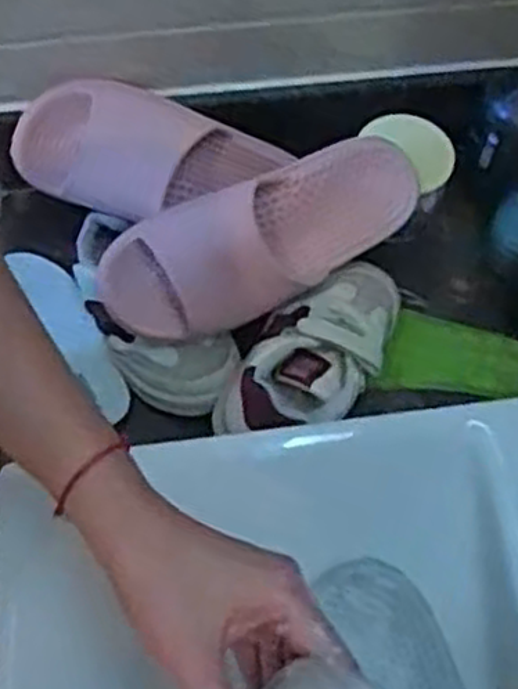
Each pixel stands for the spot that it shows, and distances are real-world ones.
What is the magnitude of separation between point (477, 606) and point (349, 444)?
0.404 ft

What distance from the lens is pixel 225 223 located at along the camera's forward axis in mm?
653

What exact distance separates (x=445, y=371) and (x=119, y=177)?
0.296 m

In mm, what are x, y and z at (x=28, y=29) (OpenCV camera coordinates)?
(-167, -228, 660)

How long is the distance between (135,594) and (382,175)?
0.381m

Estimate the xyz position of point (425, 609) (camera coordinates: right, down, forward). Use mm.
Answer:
(102, 161, 596)

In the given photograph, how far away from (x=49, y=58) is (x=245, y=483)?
0.357 metres

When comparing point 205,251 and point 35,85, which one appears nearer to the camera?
point 205,251

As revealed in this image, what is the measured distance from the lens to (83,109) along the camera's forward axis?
694mm

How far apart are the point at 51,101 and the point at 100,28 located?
2.63 inches

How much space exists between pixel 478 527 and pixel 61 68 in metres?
0.453

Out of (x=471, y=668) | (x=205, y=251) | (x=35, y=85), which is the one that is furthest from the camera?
(x=35, y=85)

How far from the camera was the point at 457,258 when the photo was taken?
77.3cm

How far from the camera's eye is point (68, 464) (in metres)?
0.428

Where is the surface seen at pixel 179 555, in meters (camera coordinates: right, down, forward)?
(-0.035, 0.091, 0.423)

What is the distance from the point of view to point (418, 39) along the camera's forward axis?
0.718m

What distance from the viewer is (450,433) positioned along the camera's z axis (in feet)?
2.001

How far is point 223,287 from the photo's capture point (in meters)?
0.660

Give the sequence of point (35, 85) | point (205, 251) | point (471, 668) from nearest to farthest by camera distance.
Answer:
point (471, 668) → point (205, 251) → point (35, 85)

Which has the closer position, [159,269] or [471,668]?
[471,668]

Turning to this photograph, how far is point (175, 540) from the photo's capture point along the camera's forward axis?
426 mm

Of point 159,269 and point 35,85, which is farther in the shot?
point 35,85

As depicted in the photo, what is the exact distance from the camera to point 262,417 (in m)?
0.637
